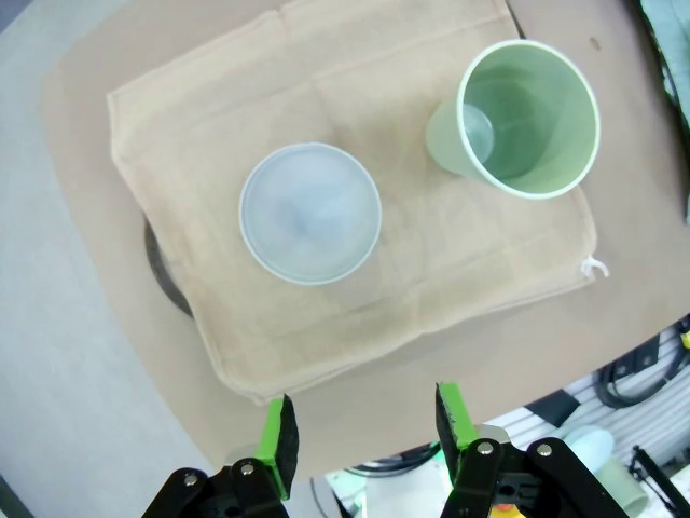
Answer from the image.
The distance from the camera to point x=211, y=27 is 12.1 inches.
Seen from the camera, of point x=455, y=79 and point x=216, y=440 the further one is point x=216, y=440.
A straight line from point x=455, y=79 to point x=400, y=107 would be 2.5 inches long.
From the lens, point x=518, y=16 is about 12.6 inches away.
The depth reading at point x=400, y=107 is 13.3 inches.
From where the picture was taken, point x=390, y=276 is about 14.8 inches away.
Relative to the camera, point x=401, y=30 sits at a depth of 12.5 inches.
